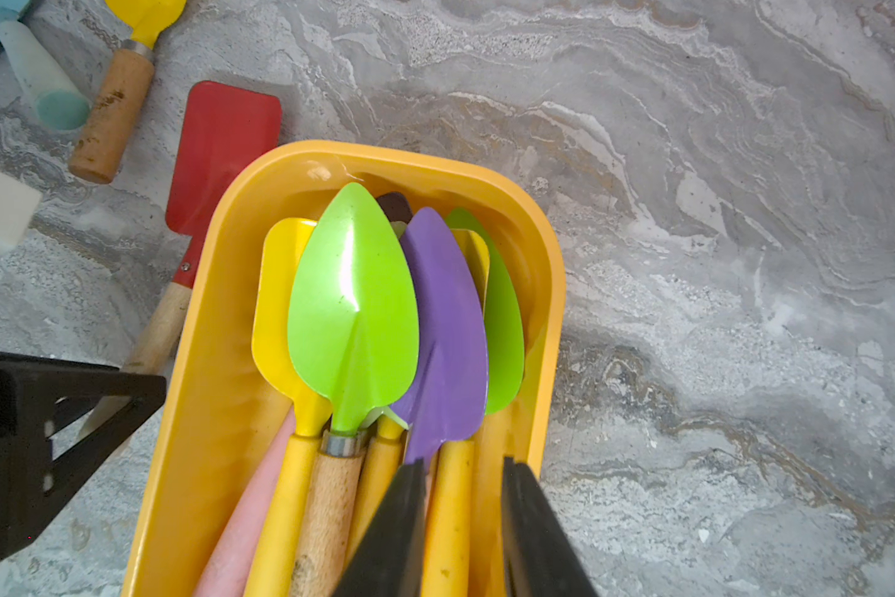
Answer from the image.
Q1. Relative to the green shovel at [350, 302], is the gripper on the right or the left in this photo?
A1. Right.

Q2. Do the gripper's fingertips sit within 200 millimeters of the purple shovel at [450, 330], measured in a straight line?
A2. Yep.

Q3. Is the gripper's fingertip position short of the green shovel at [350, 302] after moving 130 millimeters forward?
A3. Nope.

